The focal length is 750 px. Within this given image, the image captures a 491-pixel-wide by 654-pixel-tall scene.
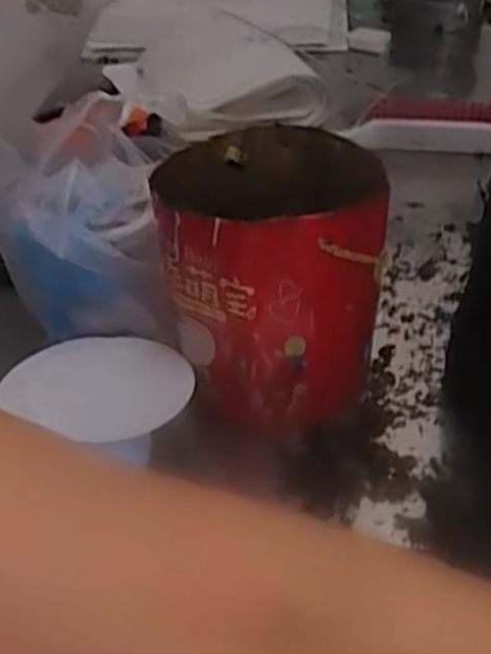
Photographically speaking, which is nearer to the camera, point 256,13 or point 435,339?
point 435,339

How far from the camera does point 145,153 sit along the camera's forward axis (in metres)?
0.631

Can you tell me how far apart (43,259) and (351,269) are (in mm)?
247

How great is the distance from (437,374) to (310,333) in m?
0.159

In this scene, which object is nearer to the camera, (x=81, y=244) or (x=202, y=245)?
(x=202, y=245)

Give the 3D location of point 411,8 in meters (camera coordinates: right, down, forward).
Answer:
(0.292, -0.556, 1.341)

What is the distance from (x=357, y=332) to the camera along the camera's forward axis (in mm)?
567

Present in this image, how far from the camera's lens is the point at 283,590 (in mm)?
205

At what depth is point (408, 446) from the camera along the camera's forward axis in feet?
1.870

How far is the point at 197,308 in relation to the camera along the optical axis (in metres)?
0.547

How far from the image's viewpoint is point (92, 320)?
0.649 m

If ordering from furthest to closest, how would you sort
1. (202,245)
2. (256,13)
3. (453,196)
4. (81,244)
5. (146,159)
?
(256,13), (453,196), (146,159), (81,244), (202,245)

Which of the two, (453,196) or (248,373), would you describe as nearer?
(248,373)

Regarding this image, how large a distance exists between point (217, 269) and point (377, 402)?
19.0cm

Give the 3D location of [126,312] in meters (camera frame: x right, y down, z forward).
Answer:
(-0.094, -0.011, 0.603)

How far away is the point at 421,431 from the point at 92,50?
942mm

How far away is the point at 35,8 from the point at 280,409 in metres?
1.206

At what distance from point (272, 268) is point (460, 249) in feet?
1.092

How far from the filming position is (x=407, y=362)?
0.652 metres

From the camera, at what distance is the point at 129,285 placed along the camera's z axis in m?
0.573

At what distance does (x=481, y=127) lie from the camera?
3.052 feet

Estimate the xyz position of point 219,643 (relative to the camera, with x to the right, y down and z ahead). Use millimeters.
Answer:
(-7, 90, 211)

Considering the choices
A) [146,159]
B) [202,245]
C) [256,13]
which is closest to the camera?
[202,245]
